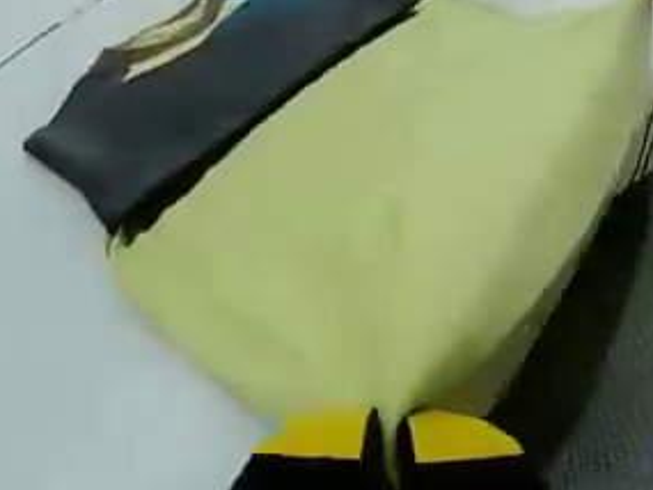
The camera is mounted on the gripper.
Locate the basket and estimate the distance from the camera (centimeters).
No basket in this image
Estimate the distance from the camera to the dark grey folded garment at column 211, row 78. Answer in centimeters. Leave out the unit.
33.9
